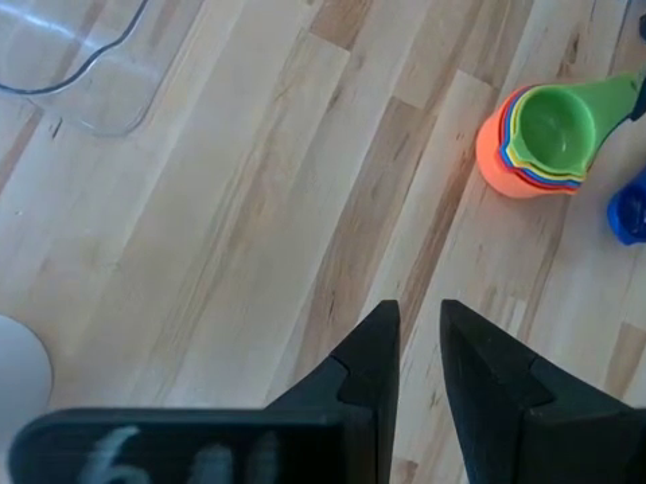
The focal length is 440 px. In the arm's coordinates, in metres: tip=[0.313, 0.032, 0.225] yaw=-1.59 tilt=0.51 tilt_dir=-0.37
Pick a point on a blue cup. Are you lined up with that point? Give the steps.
Blue cup: pixel (639, 207)
Where the gripper would land: (340, 308)
Gap right in the image ~ 0.272 m
Gap up in the image ~ 0.090 m
Image right, in the arm's axes = (cos(yaw), sin(yaw)) = (cos(-1.59), sin(-1.59)) = (-0.019, -1.000)
Image up, in the arm's axes = (-sin(yaw), cos(yaw)) = (1.000, -0.019)
Move = gap right * image right + gap up * image up = 0.272 * (-0.019, -1.000) + 0.090 * (1.000, -0.019) = (0.085, -0.274) m
New position = tip + move = (0.313, 0.032) + (0.085, -0.274) = (0.398, -0.242) m
Length of the move = sqrt(0.085**2 + (-0.274)**2) = 0.287 m
Lined up (within 0.02 m)? 0.287 >= 0.02, so no
